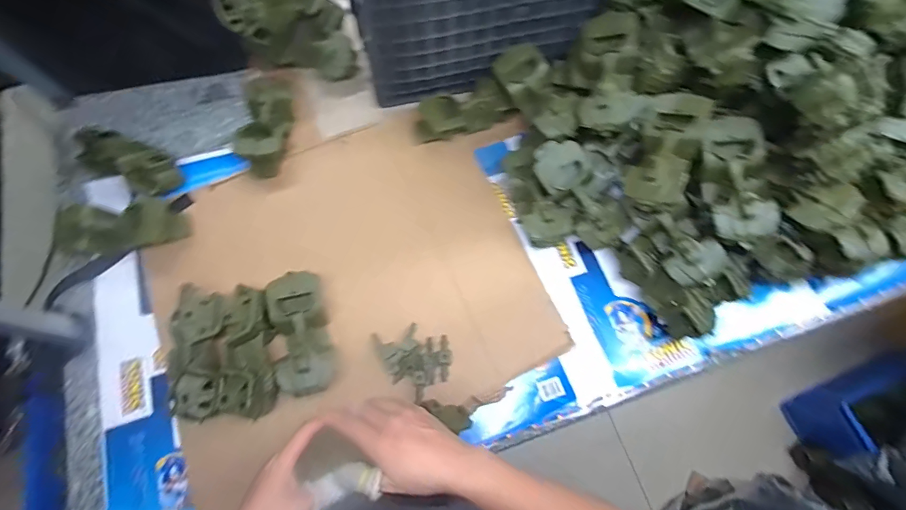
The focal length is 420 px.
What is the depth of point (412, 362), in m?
0.626
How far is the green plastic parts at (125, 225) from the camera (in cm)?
68.7
